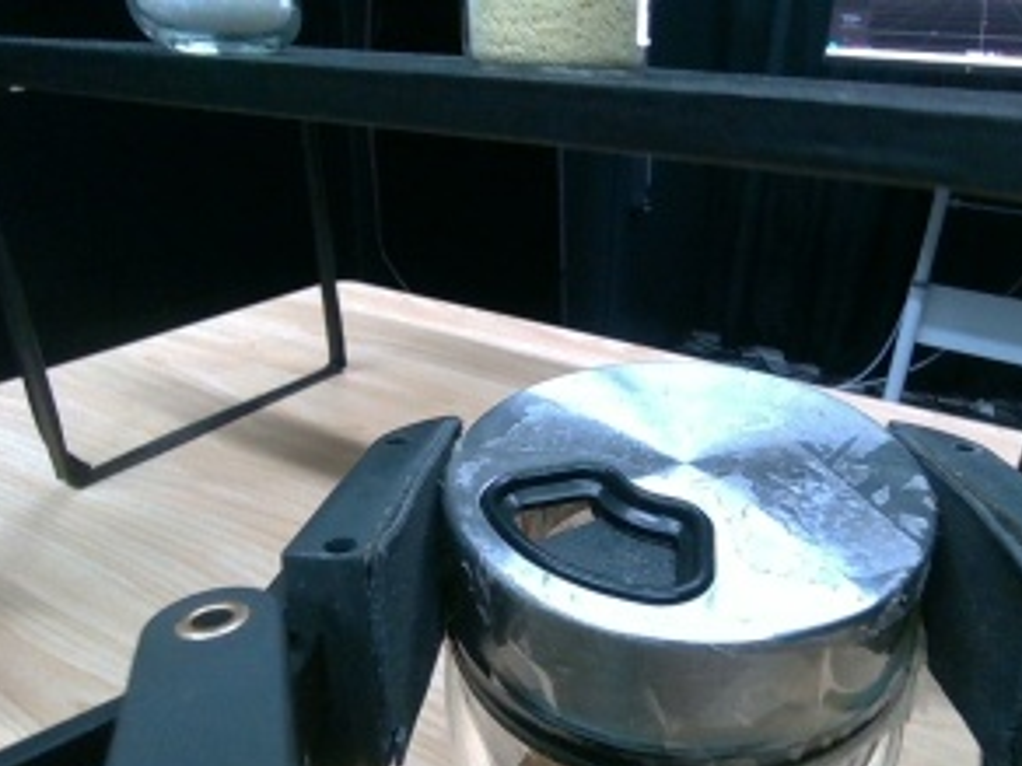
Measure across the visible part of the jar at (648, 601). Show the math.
True span ~ 4.6 cm
Edge pixels: (453, 601), (915, 601)
Span in pixels = 915 - 453 = 462 px
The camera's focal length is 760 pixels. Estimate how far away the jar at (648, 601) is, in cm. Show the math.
Depth = focal length * true span / span in pixels = 760 * 4.6 / 462 = 7.6 cm
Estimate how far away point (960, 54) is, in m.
1.573
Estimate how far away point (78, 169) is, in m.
1.118
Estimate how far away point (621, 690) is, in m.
0.068
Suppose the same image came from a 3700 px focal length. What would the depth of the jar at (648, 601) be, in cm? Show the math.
Depth = focal length * true span / span in pixels = 3700 * 4.6 / 462 = 36.8 cm
